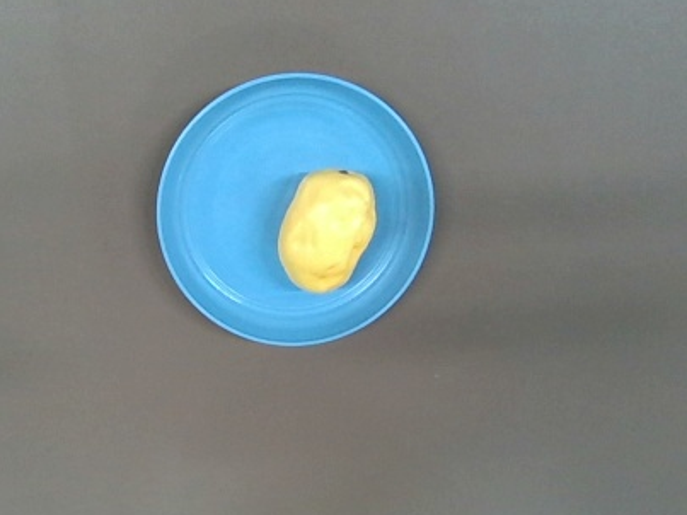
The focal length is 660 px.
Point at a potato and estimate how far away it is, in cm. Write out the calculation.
Location: (326, 231)
Opposite edges: (301, 286), (352, 173)
Apparent size = √((352 - 301)² + (286 - 173)²) = 124 px
Physical size ≈ 8.6 cm
Distance = focal length · physical size / apparent size = 660 · 8.6 / 124 = 45.8 cm
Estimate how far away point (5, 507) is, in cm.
58.6
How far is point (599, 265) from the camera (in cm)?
50.5
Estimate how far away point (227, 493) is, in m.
0.58
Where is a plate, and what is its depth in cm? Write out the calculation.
Location: (219, 222)
Opposite edges: (157, 209), (435, 209)
Apparent size = 435 - 157 = 278 px
Physical size ≈ 19.9 cm
Distance = focal length · physical size / apparent size = 660 · 19.9 / 278 = 47.2 cm
